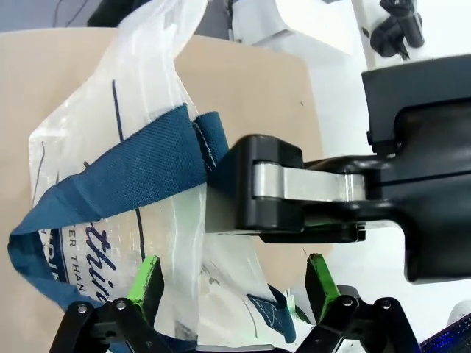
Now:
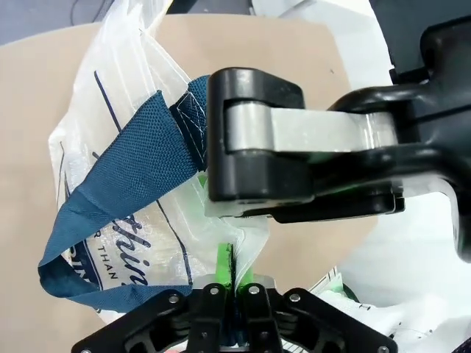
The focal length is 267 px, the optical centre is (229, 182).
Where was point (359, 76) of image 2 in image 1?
[326, 109]
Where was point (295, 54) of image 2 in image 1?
[269, 84]
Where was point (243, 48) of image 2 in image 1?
[222, 74]
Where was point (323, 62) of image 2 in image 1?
[294, 94]
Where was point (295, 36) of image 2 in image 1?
[271, 67]
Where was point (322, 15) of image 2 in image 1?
[298, 47]
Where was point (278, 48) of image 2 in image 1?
[254, 77]
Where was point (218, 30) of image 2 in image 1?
[201, 54]
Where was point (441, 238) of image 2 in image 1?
[396, 268]
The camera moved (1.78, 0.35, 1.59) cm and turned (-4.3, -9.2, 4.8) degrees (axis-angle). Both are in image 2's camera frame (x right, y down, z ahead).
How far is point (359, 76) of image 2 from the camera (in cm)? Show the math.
In image 1: (326, 109)
Lens distortion: too large to triangulate
Estimated depth ≈ 91.9 cm
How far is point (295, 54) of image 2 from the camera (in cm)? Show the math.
In image 1: (269, 84)
Lens distortion: too large to triangulate
Estimated depth ≈ 56.7 cm
